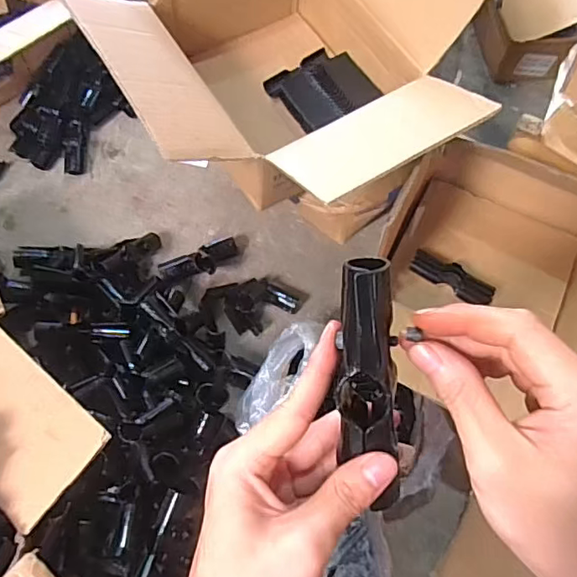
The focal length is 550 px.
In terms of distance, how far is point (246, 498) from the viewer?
0.266 meters

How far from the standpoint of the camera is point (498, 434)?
24.1cm

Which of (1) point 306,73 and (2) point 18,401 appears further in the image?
(1) point 306,73

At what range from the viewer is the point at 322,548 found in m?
0.250

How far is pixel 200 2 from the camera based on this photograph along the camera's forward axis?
0.813 meters

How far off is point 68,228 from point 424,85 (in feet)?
1.986

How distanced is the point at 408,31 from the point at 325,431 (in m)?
0.651

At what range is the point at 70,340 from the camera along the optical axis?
808 mm

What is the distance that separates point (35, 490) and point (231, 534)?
444mm

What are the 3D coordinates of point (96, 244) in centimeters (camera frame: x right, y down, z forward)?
(-31.5, -7.3, 90.2)

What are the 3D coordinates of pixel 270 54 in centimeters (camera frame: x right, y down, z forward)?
(-3.0, -38.5, 90.4)

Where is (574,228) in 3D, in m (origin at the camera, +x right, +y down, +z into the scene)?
(0.468, -0.099, 0.903)

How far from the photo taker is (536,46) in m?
1.005

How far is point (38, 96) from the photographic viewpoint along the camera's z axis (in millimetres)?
1006

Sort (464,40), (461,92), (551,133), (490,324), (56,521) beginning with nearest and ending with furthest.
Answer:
(490,324) < (56,521) < (461,92) < (551,133) < (464,40)

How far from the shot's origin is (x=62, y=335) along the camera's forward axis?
81.1 cm

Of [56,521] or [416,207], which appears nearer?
[56,521]

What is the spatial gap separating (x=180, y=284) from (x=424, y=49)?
49.5 centimetres

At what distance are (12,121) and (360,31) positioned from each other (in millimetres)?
629

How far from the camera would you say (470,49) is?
1.162 meters

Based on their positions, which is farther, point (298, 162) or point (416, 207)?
point (416, 207)

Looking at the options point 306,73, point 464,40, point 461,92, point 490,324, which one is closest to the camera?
point 490,324

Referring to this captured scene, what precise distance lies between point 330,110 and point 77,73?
0.469 m
